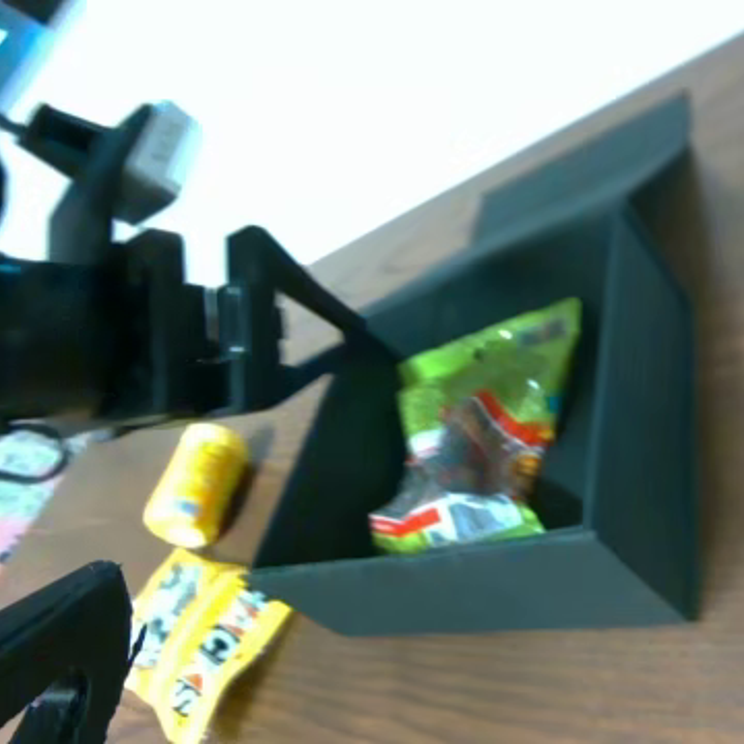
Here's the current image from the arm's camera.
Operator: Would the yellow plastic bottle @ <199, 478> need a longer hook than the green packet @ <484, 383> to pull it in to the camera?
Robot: Yes
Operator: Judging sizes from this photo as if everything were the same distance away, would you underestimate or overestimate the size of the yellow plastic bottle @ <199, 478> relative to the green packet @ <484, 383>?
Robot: Underestimate
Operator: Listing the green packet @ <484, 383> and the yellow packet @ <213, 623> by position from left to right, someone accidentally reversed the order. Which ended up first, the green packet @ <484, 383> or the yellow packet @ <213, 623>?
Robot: The green packet
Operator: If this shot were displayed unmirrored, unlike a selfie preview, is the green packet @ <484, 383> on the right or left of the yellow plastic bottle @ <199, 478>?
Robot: Right
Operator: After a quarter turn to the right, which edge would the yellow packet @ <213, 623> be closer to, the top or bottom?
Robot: Top
